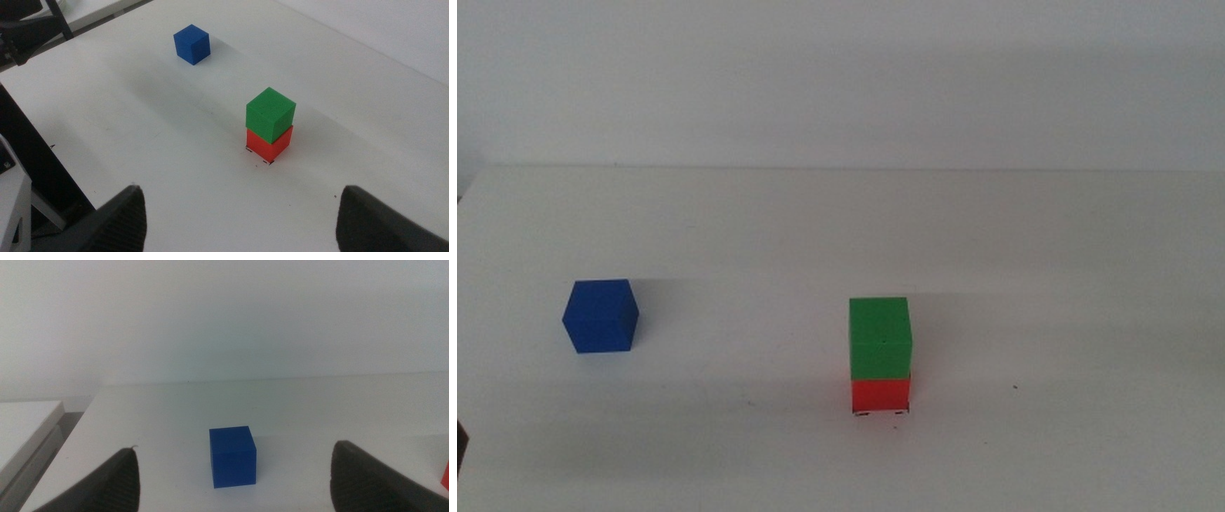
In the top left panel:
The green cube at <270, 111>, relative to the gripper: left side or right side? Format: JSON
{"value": "right"}
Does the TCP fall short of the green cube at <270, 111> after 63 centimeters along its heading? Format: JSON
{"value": false}
